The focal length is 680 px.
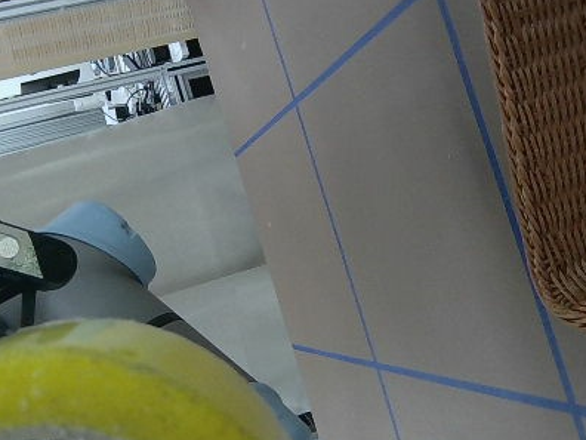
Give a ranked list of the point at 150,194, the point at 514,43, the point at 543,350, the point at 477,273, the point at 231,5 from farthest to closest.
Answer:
the point at 150,194 → the point at 231,5 → the point at 477,273 → the point at 543,350 → the point at 514,43

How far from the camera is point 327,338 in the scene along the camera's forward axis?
1.161 metres

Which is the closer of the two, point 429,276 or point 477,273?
point 477,273

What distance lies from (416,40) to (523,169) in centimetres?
24.3

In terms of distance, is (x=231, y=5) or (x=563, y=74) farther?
(x=231, y=5)

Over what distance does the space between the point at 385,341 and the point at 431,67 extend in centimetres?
41.7

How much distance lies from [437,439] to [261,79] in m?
0.603

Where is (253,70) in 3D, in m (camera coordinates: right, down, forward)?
(-0.066, -0.250, 1.137)

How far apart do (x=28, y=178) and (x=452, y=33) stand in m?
1.423

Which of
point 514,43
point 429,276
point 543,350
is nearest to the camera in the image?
point 514,43

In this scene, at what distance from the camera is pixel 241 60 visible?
1178 millimetres

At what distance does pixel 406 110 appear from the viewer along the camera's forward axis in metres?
0.736

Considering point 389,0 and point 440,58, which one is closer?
point 440,58

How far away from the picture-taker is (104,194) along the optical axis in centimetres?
181.7

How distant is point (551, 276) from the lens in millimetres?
499

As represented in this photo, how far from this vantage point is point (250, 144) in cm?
126.7

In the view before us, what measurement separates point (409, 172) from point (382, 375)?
35.2 cm

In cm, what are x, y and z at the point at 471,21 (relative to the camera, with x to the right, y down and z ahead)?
(15.2, -17.0, 60.0)

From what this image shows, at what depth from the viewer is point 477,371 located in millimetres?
753

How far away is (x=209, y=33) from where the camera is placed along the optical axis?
1305 millimetres

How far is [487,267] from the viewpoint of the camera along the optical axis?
2.238 ft

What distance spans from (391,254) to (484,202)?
22.1 centimetres

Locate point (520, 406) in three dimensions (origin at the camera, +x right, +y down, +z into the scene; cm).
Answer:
(22.1, 18.3, 69.9)
